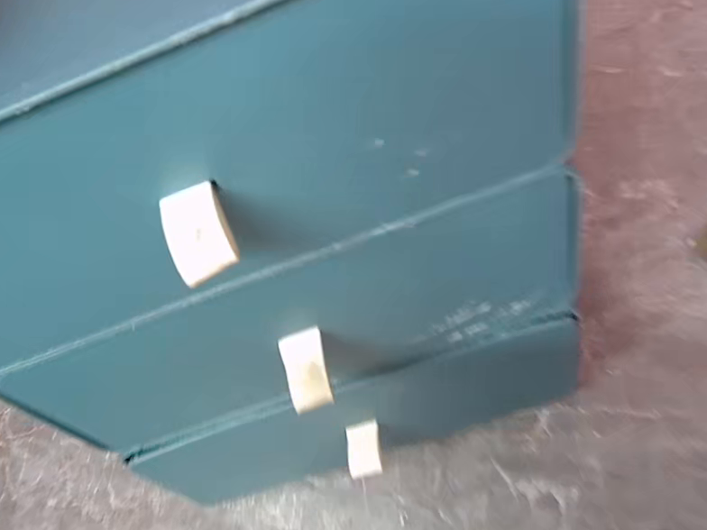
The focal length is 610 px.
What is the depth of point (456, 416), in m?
0.265
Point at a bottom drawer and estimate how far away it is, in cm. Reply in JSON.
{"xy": [457, 390], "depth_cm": 24.5}
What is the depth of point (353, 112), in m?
0.136
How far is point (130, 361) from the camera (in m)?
0.195
